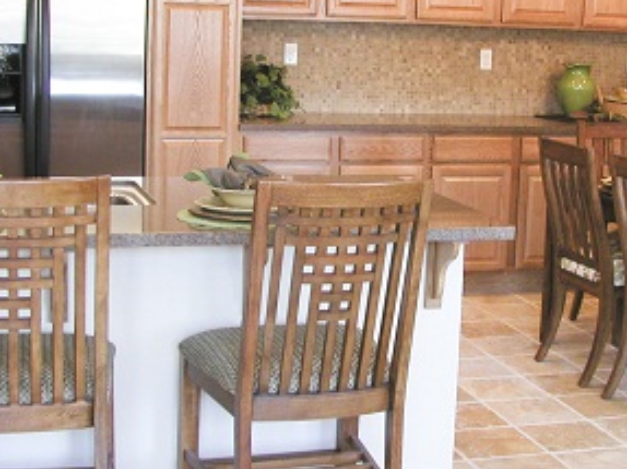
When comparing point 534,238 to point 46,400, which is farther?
point 534,238

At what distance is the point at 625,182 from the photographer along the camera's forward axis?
15.3 feet

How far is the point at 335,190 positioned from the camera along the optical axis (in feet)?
9.62

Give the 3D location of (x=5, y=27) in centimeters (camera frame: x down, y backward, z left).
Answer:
(-89, -569, 131)

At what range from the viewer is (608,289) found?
4.94m

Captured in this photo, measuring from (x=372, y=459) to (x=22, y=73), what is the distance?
2.95 metres

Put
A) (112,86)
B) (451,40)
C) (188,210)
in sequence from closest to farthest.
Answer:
(188,210), (112,86), (451,40)

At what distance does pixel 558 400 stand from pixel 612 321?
413 millimetres

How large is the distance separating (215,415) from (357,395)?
626 mm

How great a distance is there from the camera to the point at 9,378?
298cm

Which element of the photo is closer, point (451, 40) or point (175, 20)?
point (175, 20)

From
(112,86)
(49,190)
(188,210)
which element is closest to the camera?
(49,190)

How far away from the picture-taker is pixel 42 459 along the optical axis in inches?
140

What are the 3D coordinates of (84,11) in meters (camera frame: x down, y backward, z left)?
(-0.96, -5.74, 0.99)

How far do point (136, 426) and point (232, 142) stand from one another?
2.61m

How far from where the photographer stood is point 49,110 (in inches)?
226

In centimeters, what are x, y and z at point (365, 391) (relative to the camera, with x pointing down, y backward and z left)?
(38, -317, -13)

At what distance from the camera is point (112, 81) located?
5820mm

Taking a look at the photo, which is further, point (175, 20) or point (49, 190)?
point (175, 20)

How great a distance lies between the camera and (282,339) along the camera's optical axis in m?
3.34

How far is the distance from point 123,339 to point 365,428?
0.75 meters

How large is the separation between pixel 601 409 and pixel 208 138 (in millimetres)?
2235

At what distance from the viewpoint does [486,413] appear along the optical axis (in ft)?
15.4
